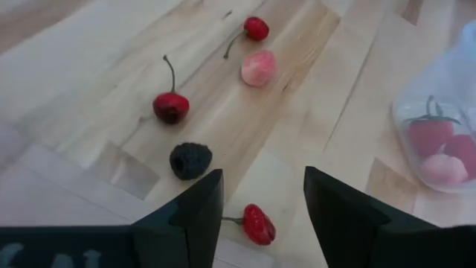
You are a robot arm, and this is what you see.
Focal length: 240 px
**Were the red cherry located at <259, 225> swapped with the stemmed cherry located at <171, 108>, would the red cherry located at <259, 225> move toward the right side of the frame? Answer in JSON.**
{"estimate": "no"}

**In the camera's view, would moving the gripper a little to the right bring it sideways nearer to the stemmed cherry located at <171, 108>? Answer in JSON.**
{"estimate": "no"}

